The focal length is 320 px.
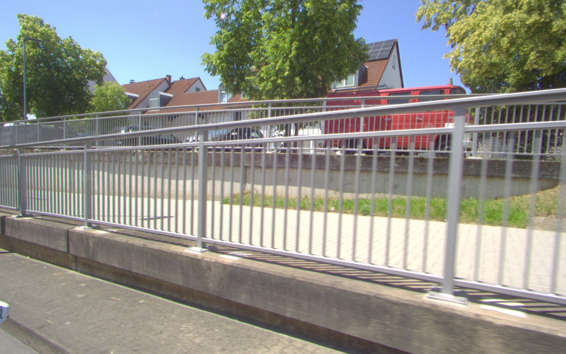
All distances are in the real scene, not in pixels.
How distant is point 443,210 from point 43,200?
709 centimetres

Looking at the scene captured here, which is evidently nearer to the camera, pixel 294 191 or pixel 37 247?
pixel 37 247

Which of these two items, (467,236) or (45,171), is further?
(45,171)

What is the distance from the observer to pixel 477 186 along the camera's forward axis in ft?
21.5

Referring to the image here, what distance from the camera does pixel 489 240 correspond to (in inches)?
160

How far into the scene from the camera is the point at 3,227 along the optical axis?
619 cm

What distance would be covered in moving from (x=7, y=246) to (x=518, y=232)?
910 cm

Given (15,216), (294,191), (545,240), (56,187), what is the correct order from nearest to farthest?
(545,240), (56,187), (15,216), (294,191)

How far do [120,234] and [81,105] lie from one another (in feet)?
62.5

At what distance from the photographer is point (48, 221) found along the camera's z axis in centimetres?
531

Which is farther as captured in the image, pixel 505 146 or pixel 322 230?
pixel 505 146

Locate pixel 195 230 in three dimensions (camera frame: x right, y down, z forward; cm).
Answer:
(-127, 74, 462)

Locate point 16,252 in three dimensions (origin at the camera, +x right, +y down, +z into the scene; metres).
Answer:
(-4.98, 1.36, 6.06)

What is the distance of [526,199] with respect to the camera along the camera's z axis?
6.04 meters

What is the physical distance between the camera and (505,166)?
20.7ft

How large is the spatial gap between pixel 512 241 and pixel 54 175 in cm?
690

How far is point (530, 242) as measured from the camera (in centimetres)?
391

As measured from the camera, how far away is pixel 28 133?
14975 millimetres

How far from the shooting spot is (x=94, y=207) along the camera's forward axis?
4.68 metres

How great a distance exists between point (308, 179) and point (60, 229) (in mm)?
5010

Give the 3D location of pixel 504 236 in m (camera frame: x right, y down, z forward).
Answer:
(3.09, 0.79, 4.32)

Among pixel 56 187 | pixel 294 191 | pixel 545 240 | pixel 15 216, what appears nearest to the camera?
pixel 545 240

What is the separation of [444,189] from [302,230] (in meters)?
3.73
